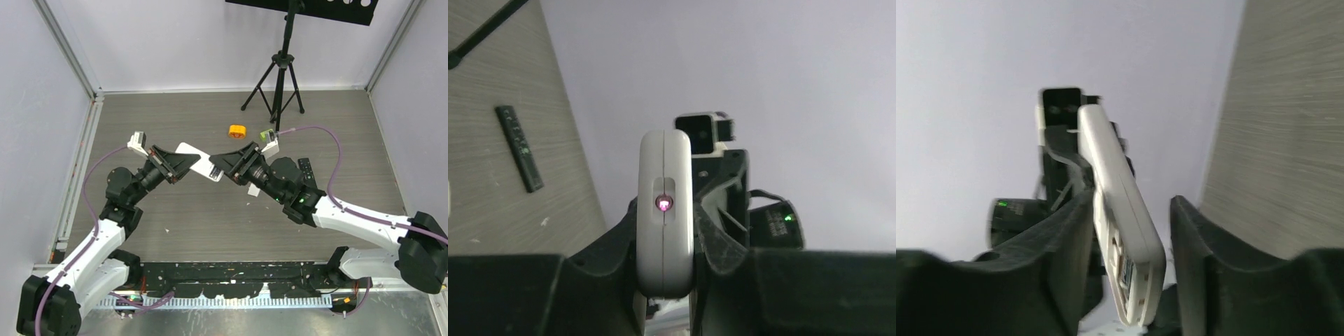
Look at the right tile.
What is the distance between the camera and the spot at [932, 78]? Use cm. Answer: 63.8 centimeters
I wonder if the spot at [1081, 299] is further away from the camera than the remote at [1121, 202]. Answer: no
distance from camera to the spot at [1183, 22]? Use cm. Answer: 69.0 centimeters
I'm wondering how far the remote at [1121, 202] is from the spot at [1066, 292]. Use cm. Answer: 6.2 centimeters
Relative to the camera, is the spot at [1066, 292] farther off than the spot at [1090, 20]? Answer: no
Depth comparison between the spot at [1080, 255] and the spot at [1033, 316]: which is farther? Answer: the spot at [1080, 255]
